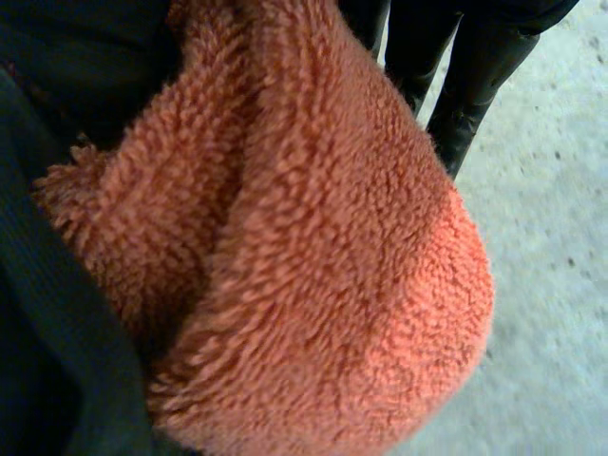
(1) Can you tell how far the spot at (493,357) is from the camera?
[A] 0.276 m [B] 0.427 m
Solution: B
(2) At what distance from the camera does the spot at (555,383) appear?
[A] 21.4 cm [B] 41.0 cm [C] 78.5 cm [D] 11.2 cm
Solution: B
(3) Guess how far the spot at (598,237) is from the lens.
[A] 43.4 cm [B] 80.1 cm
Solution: A
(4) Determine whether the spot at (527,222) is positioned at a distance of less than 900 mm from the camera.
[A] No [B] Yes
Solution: B
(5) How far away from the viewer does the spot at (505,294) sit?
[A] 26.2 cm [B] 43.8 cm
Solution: B
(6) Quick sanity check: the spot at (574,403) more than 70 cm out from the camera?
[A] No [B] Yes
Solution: A
